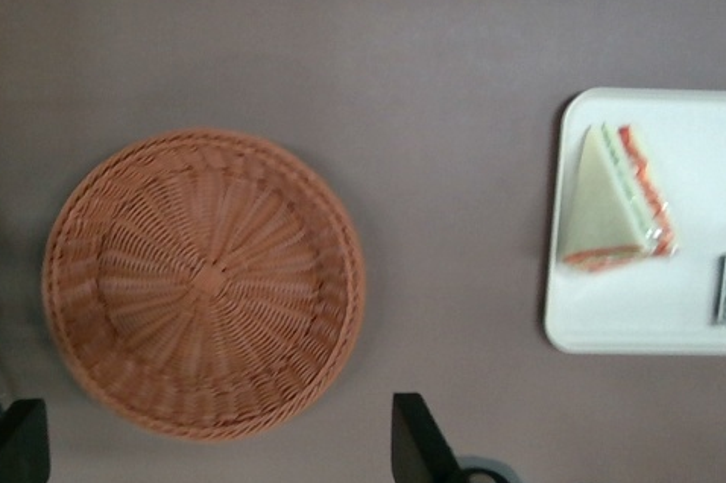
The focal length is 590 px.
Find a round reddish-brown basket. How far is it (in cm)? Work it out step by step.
Position in the image: (204, 265)
Edges: (43, 284), (363, 284)
Size in pixels = 363 - 43 = 320 px
True size ≈ 28.9 cm
Depth = focal length · true size / size in pixels = 590 · 28.9 / 320 = 53.3 cm
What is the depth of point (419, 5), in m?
0.560
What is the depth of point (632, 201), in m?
0.524
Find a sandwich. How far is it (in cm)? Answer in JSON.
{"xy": [618, 220], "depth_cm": 52.4}
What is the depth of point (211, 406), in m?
0.575
